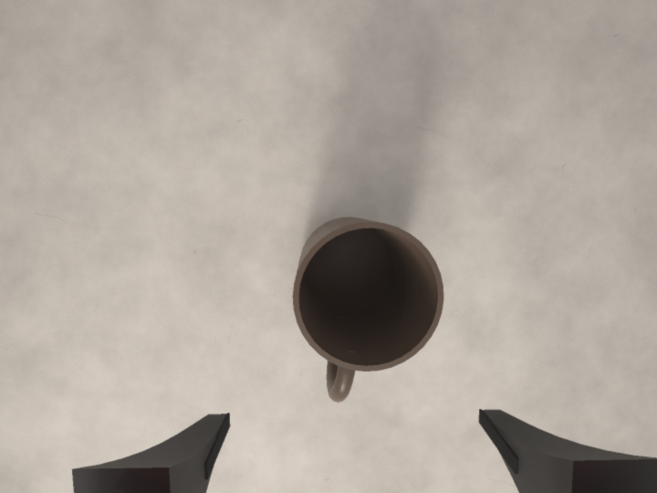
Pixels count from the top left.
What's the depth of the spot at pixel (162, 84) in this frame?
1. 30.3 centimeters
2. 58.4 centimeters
1. 30.3 centimeters
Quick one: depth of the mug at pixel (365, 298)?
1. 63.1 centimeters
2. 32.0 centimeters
2. 32.0 centimeters
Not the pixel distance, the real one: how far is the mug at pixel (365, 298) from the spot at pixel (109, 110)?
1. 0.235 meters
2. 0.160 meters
1. 0.235 meters
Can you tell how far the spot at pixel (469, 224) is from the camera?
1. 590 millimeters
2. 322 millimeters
2. 322 millimeters
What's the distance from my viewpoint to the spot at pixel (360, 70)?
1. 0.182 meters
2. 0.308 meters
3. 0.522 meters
2. 0.308 meters
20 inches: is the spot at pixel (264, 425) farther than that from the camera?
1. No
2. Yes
1. No
